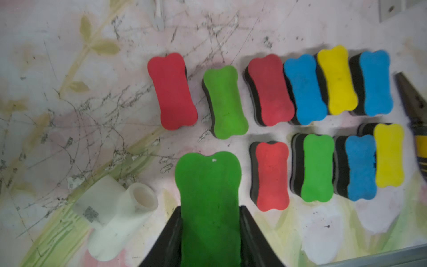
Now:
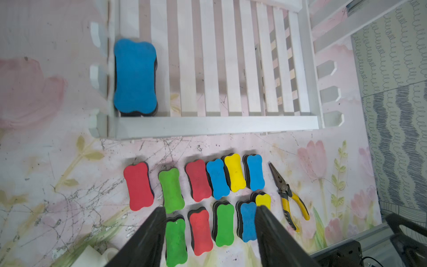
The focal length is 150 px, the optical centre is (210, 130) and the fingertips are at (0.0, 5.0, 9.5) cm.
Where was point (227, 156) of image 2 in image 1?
[322, 50]
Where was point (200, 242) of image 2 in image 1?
[269, 191]
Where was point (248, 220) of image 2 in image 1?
[360, 165]
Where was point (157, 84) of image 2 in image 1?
out of view
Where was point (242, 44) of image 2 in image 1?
out of view
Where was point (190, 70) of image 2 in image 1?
out of view
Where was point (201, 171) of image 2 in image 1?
[275, 74]
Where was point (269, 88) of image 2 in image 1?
out of view
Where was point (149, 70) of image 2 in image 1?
out of view
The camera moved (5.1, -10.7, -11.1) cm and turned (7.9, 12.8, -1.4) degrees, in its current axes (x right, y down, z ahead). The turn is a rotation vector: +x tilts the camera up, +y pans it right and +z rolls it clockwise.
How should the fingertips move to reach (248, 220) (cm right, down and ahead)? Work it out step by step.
In image 1: (360, 165)
Lens distortion: small
With the camera's turn undone = (360, 165) rotated by (-7.9, -12.8, 1.4) degrees = (308, 183)
Shift in x = 308 - 248 = 60 px
Pixels from centre = 308 - 210 = 98 px
Depth = (focal length × move right - pixels from centre × move ahead) / shift = (150 × 5.1 - 98 × (-11.1)) / 60 = (765 - (-1087.8)) / 60 = 1852.8 / 60 = 30.9 cm
Right of the camera ≈ 7.8 cm
Down from the camera ≈ 17.4 cm
Offset = (right, down, depth) - fingertips = (7.8, 17.4, 30.9) - (0.0, 5.0, 9.5) = (7.8, 12.4, 21.4) cm
If I closed now, would that point be between the fingertips? no
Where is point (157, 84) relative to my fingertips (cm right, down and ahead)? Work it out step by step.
In image 1: out of view, so can't triangulate
Depth by eye ≈ 17.0 cm
Right of the camera ≈ -6.1 cm
Down from the camera ≈ -4.9 cm
Offset = (right, down, depth) - fingertips = (-6.1, -4.9, 17.0) - (0.0, 5.0, 9.5) = (-6.1, -9.9, 7.5) cm
If I closed now, would that point be between the fingertips? no
